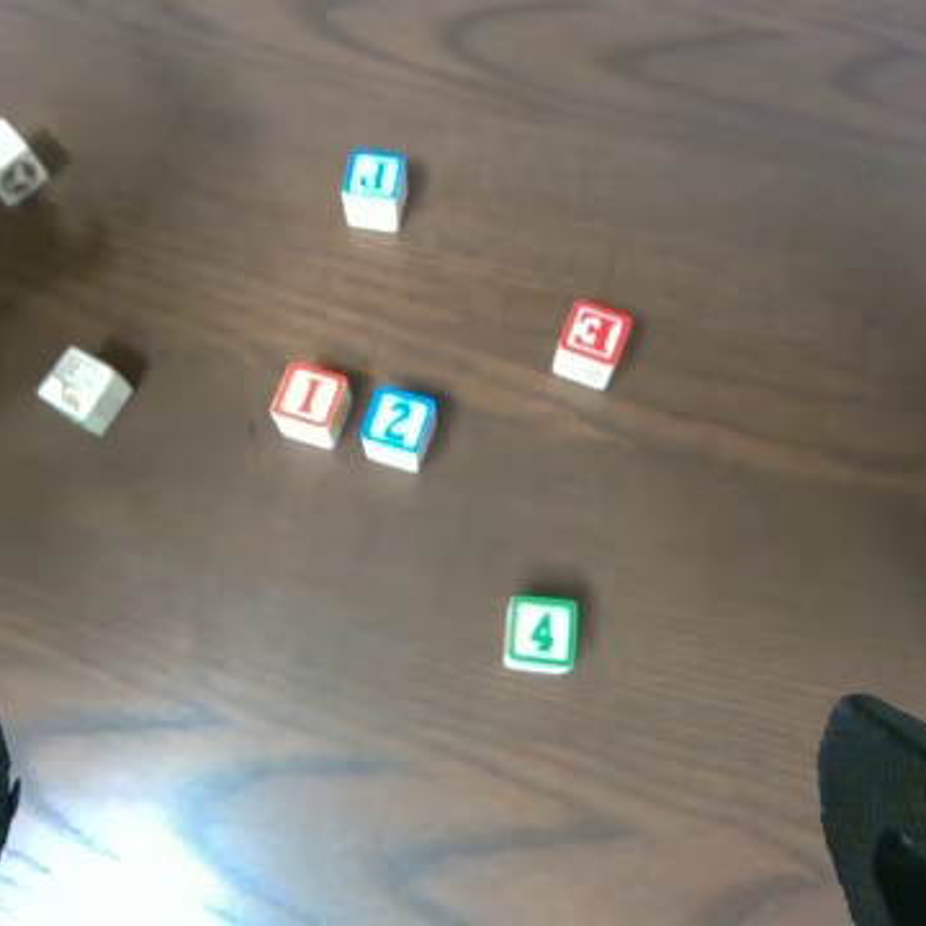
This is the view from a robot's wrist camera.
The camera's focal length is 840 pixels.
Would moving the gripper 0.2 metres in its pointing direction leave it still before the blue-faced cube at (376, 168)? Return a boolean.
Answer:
True
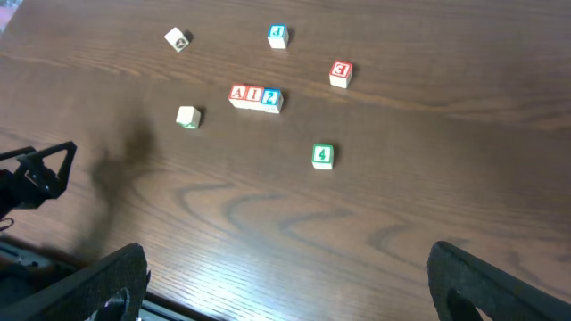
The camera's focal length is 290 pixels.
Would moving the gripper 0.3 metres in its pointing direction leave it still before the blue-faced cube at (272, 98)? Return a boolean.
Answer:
True
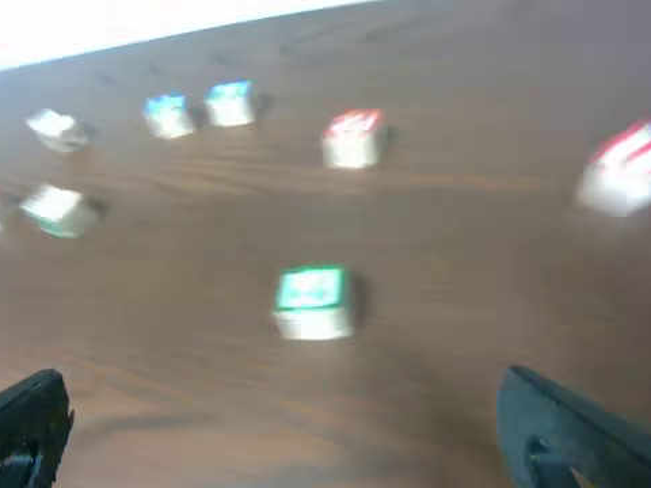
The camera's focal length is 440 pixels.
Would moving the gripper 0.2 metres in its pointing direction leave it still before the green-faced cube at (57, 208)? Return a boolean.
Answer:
True
